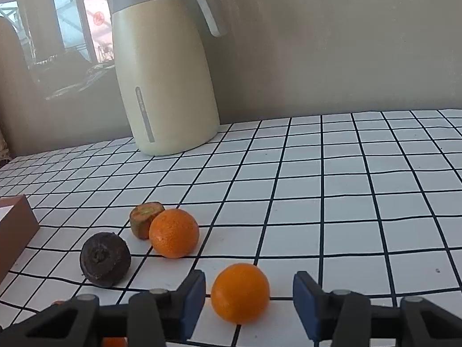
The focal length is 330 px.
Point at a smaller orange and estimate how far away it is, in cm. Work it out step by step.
Position in the image: (240, 292)
Endpoints: (240, 263), (240, 325)
Apparent size = 325 − 263 = 62 px
Physical size ≈ 3.7 cm
Depth = focal length × physical size / apparent size = 330 × 3.7 / 62 = 19.7 cm
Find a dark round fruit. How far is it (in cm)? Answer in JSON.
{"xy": [105, 260], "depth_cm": 23.3}
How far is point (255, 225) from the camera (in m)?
0.279
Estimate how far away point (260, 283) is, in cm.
18.5
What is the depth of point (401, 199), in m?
0.272
